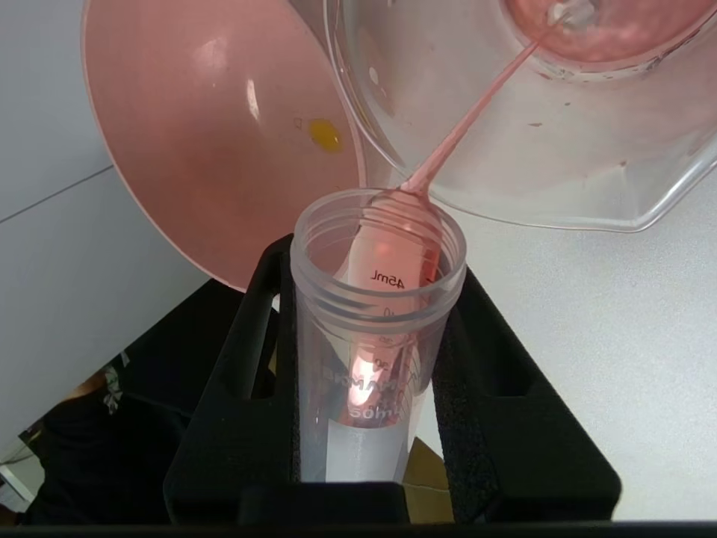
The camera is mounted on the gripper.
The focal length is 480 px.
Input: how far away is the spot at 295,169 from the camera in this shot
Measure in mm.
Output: 261 millimeters
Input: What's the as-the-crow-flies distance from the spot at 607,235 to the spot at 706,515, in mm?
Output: 175 millimeters
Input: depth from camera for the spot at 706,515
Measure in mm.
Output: 271 millimeters
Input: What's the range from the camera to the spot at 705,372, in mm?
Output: 227 millimeters
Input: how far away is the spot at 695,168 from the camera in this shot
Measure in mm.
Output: 89 millimeters
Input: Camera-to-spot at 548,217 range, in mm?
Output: 108 millimeters
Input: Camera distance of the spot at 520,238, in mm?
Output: 237 millimeters
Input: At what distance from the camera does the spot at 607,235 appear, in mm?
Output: 214 millimeters
